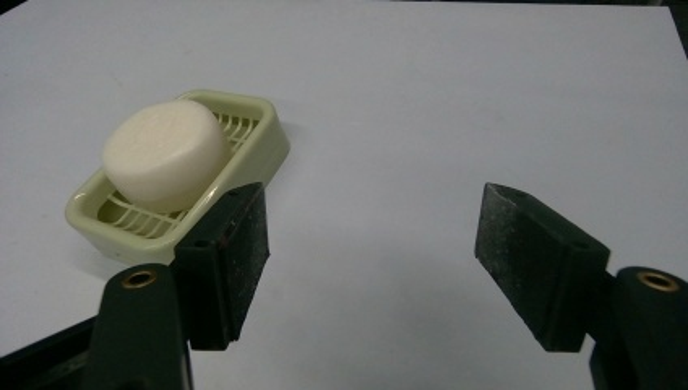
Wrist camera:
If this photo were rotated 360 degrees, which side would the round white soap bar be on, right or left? left
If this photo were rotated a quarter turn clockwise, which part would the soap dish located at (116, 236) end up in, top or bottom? top
